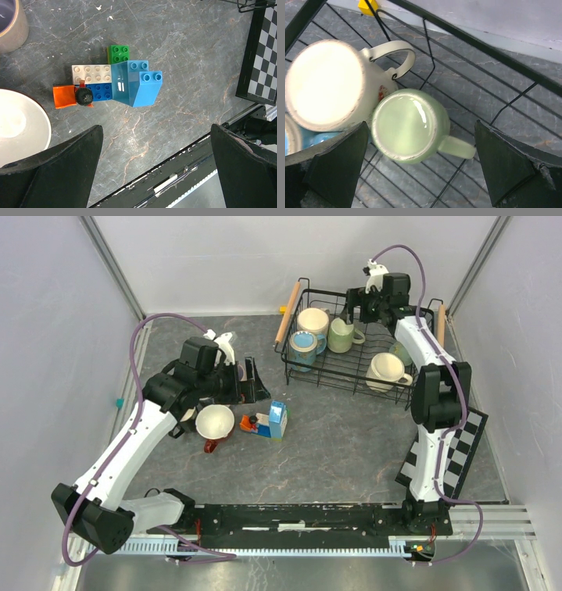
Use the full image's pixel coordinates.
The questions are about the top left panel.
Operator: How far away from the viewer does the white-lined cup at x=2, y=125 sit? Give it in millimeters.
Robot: 304 mm
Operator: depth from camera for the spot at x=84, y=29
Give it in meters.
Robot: 0.338 m
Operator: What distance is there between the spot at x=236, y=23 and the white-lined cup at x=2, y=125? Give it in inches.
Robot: 22.5 in
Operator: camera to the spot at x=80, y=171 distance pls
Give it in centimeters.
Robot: 10.9 cm
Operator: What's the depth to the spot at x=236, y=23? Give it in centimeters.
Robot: 48.8 cm
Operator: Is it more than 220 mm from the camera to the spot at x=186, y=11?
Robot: yep
